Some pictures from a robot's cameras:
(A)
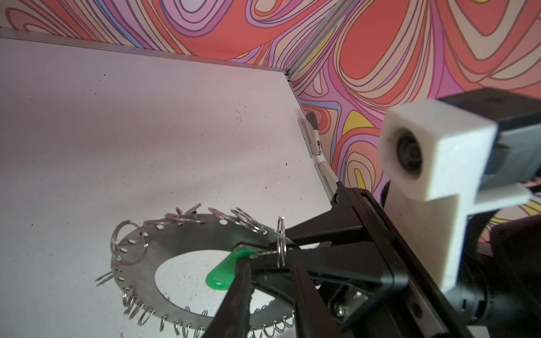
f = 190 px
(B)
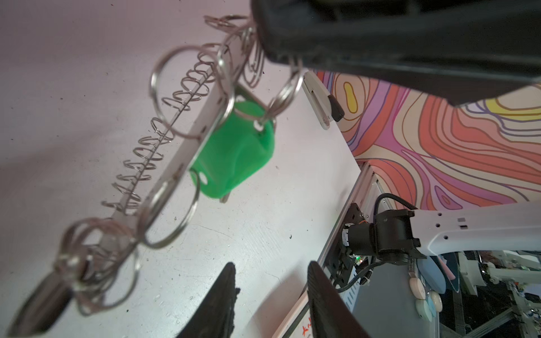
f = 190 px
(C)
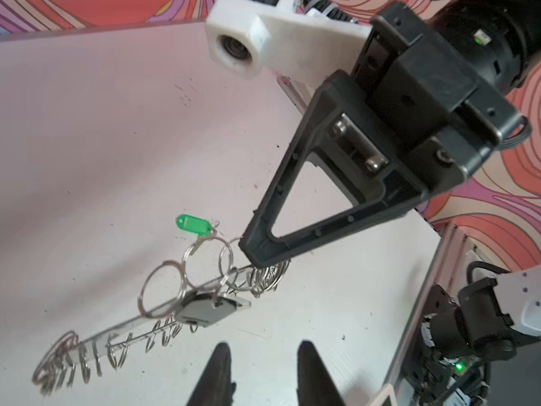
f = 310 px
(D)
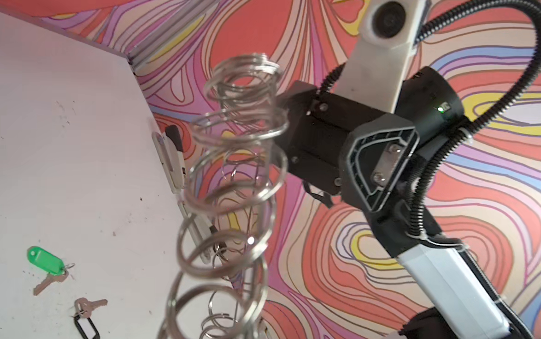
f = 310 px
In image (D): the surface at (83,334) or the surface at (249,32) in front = surface at (83,334)
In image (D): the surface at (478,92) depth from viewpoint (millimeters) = 729
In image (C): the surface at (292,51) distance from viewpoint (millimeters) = 161
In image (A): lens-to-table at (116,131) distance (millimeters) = 362
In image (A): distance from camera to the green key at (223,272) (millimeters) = 119
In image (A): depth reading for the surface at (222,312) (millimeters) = 64
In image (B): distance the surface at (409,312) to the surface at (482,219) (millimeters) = 428
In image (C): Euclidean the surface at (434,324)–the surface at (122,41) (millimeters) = 700
